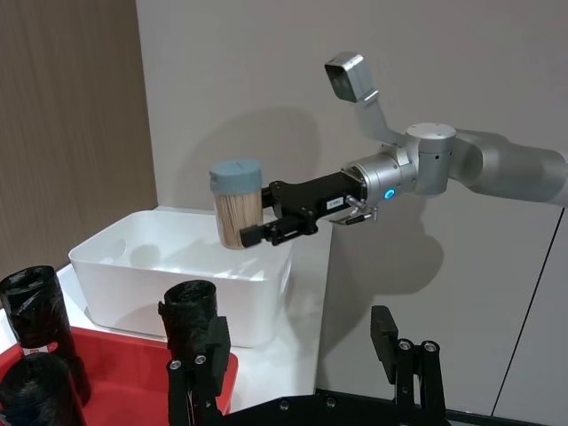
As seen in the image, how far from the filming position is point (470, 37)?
736 mm

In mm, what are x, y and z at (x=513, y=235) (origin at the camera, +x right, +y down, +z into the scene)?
(574, 69, 875)

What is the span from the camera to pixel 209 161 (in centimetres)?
91.9

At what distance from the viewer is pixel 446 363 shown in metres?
1.024

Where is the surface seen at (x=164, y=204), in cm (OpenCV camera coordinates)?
(-34.0, -1.1, 98.1)

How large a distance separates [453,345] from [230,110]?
90.3 centimetres

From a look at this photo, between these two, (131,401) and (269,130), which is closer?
(131,401)

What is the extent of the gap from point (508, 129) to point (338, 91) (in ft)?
2.020

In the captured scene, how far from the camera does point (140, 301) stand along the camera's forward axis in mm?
459

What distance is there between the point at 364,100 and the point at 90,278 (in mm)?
407

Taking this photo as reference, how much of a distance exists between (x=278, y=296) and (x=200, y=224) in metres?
0.230

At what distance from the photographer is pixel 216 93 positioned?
0.859 m

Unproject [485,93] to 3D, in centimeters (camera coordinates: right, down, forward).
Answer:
(44.1, -25.4, 76.8)

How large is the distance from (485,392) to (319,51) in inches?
42.25

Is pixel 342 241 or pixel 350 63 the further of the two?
pixel 342 241

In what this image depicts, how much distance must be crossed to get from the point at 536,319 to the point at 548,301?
6.0cm

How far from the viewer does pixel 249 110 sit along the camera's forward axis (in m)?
0.858

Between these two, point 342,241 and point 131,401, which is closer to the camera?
point 131,401

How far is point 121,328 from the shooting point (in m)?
0.487

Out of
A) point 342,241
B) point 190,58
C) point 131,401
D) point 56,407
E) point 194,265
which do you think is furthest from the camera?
point 342,241

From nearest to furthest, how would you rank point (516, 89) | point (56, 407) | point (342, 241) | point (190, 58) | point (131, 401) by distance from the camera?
point (56, 407) < point (131, 401) < point (516, 89) < point (190, 58) < point (342, 241)

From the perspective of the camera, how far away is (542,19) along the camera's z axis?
705 millimetres

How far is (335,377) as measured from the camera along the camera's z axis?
1.107 metres
